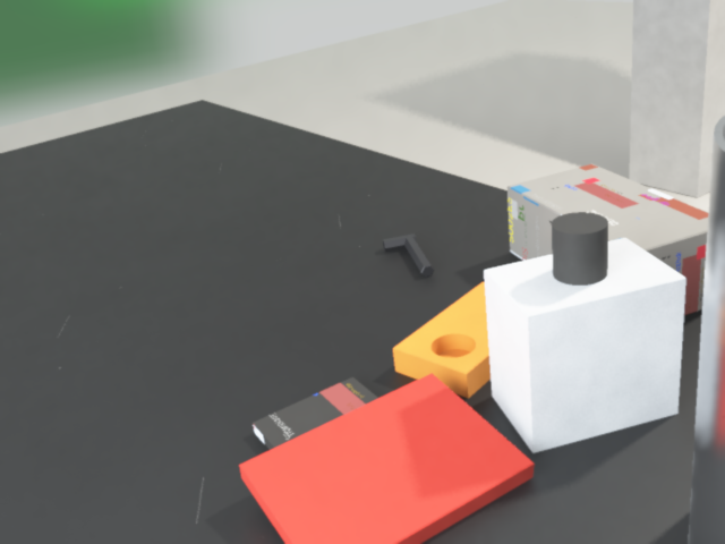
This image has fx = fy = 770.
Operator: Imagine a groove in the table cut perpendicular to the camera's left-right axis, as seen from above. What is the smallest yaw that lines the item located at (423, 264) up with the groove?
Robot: Approximately 7°
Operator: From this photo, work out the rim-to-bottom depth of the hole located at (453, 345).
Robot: Approximately 0.01 m
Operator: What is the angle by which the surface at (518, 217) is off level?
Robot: Approximately 90°
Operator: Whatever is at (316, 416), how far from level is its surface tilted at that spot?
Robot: Approximately 0°
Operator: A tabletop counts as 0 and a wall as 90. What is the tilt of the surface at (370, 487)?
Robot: Approximately 8°
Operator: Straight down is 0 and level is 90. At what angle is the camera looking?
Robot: Approximately 64°
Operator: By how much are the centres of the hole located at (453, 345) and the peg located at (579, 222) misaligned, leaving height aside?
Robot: Approximately 0.07 m
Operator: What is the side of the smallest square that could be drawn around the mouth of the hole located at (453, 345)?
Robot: Approximately 0.02 m
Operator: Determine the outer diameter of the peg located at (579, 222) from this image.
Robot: Approximately 0.02 m
